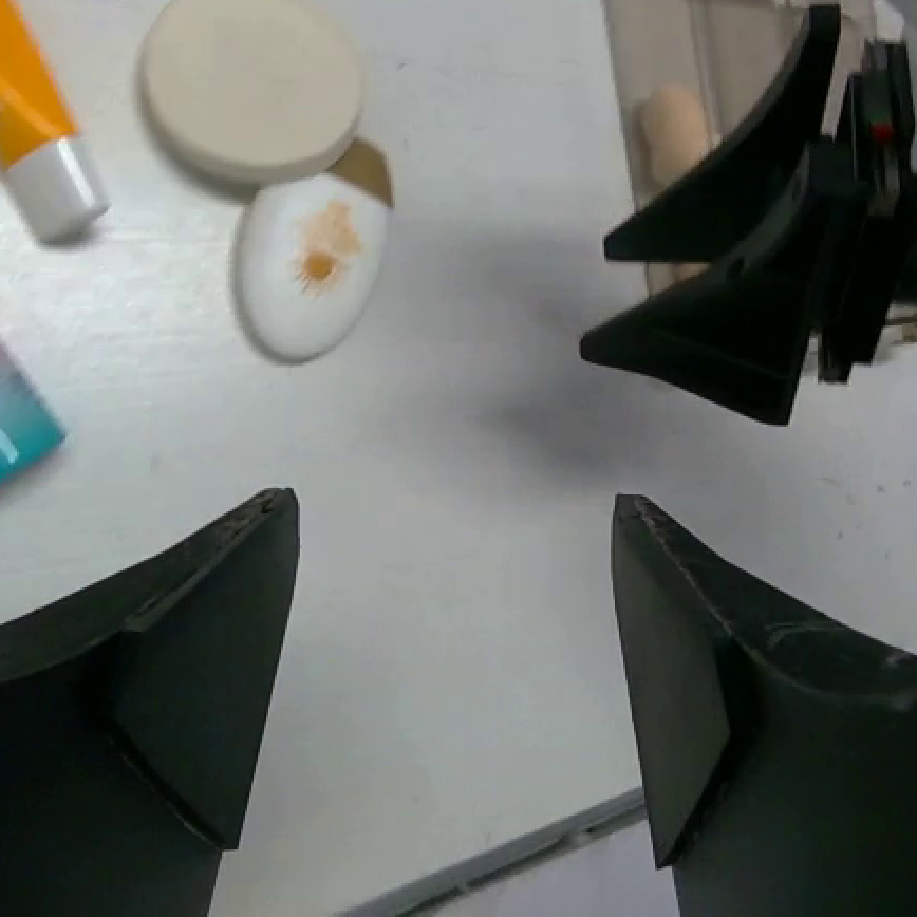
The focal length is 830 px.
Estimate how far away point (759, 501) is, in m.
0.504
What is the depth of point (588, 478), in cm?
43.9
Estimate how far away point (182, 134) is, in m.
0.321
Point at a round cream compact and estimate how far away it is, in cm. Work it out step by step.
Location: (250, 77)
Endpoints: (144, 43), (356, 128)
Size in pixels = sqrt((356 - 144)^2 + (128 - 43)^2) = 228 px
True size: about 8.8 cm
Depth = focal length * true size / size in pixels = 830 * 8.8 / 228 = 32.0 cm
